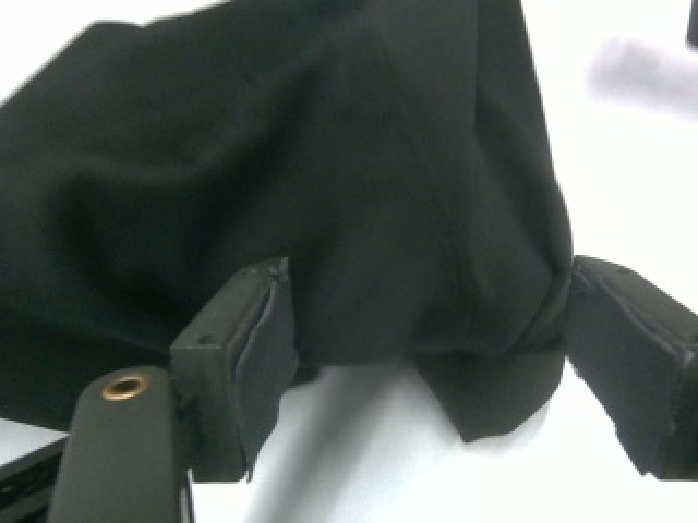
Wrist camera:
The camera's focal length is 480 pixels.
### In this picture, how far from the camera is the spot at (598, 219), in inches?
Somewhere near 7.9 in.

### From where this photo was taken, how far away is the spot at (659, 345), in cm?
Approximately 6.9 cm.

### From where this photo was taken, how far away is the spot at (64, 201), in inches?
It's about 5.3 in away.

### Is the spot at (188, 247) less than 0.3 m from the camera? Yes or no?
Yes.

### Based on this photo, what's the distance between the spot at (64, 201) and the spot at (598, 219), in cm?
I'd say 19.8 cm.

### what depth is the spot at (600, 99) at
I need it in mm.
That's 247 mm.

